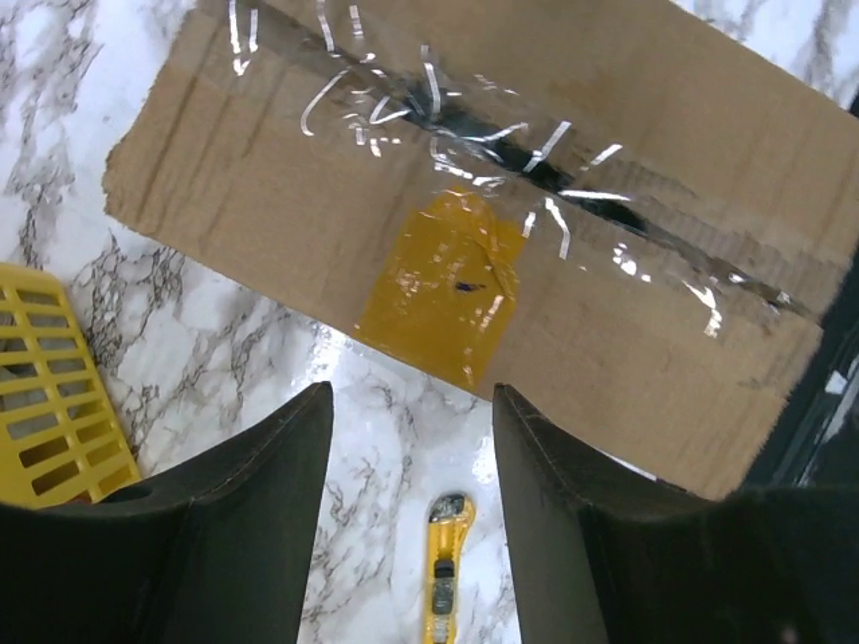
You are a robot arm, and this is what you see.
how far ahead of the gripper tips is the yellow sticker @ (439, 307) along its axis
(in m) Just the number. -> 0.042
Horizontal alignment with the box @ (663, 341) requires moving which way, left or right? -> right
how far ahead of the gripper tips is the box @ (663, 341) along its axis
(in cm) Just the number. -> 3.7
